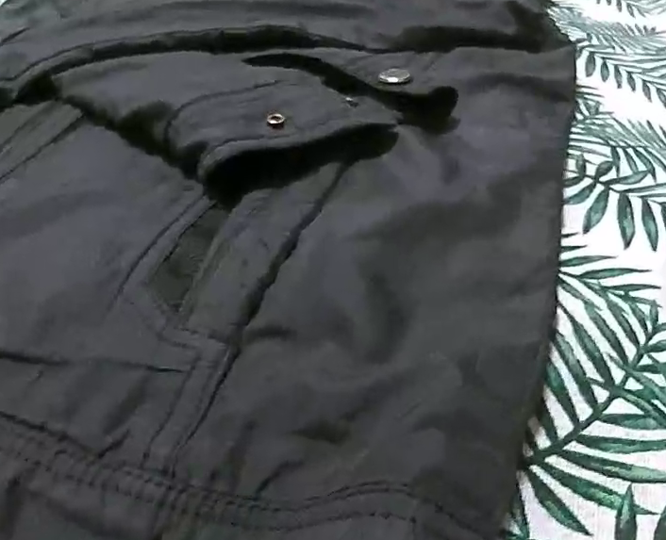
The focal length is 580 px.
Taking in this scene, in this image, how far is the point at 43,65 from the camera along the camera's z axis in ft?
1.005

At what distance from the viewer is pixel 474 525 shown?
0.112 meters

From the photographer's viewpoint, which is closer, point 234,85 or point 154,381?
point 154,381

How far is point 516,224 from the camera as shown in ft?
0.663

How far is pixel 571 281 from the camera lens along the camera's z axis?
19.4cm

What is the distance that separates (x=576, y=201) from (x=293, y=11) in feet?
0.719

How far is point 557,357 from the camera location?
165mm

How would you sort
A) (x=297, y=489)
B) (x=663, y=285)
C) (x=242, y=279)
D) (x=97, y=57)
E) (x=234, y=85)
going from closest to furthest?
1. (x=297, y=489)
2. (x=242, y=279)
3. (x=663, y=285)
4. (x=234, y=85)
5. (x=97, y=57)

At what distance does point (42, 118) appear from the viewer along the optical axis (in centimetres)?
28.7

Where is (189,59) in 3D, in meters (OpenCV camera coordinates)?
(-0.080, -0.123, 0.309)

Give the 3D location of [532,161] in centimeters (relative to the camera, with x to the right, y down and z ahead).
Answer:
(8.7, -5.1, 24.6)

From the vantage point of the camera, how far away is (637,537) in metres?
0.119

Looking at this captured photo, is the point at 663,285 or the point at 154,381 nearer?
the point at 154,381

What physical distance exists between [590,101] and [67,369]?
1.085ft

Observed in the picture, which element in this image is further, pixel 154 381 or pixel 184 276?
pixel 184 276

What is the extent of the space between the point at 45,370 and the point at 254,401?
2.40 inches

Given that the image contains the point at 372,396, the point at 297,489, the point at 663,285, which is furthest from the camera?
the point at 663,285

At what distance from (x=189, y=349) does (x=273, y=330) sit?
0.024m

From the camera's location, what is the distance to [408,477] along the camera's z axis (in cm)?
11.7

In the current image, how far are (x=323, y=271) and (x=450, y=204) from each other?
6.1 cm

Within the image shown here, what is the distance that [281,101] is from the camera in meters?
0.254

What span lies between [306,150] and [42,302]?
12.3 centimetres

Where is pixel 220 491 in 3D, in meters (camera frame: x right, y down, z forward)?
(-0.025, 0.048, 0.120)
